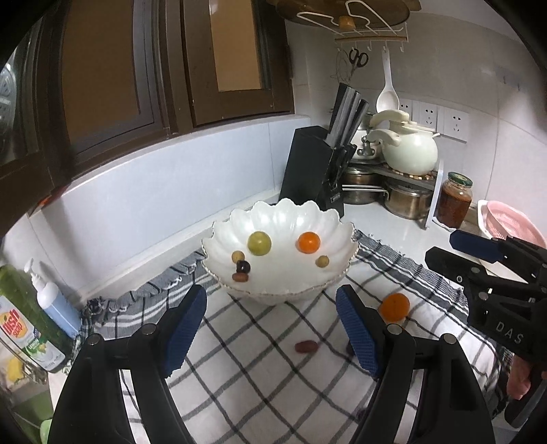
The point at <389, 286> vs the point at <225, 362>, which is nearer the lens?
The point at <225, 362>.
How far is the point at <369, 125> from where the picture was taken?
Roughly 18.5 in.
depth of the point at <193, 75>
Roughly 14.3 in.
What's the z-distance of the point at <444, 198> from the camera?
Roughly 16.9 in.
